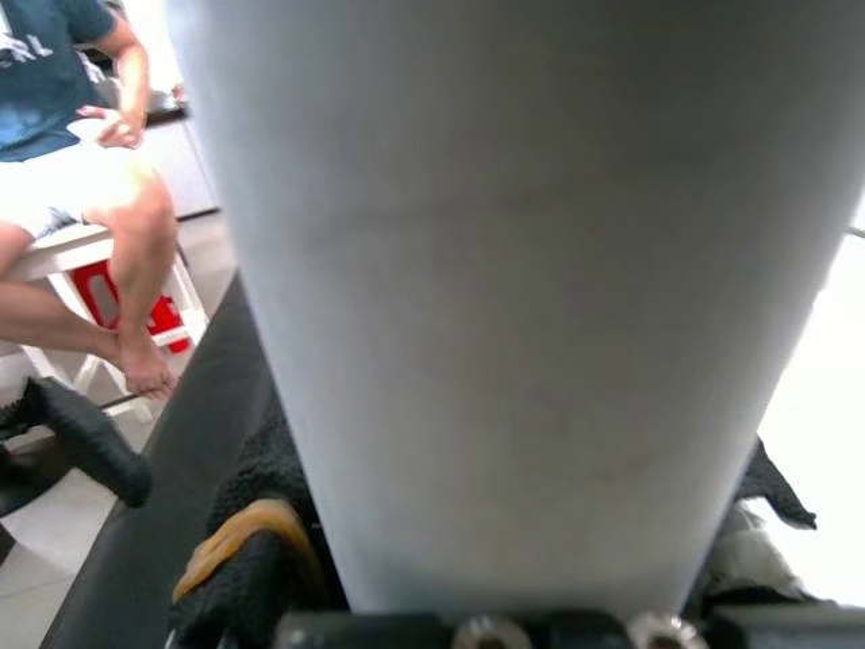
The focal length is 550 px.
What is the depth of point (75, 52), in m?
0.989
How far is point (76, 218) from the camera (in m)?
1.008
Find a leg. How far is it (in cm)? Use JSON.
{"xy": [527, 298], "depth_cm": 5.1}
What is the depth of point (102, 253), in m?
1.006
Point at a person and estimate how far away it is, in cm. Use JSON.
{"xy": [66, 164], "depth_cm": 98.9}
